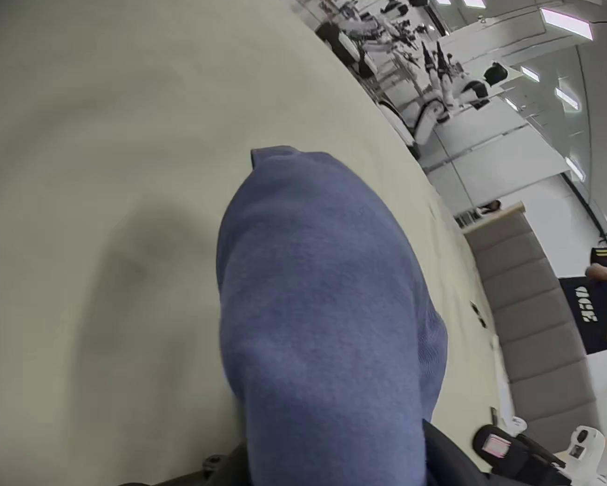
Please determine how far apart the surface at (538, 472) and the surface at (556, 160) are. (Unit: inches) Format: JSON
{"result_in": 127.5}
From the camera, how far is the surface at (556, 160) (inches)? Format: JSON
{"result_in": 73.9}
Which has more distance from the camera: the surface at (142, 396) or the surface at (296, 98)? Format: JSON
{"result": "surface at (296, 98)"}
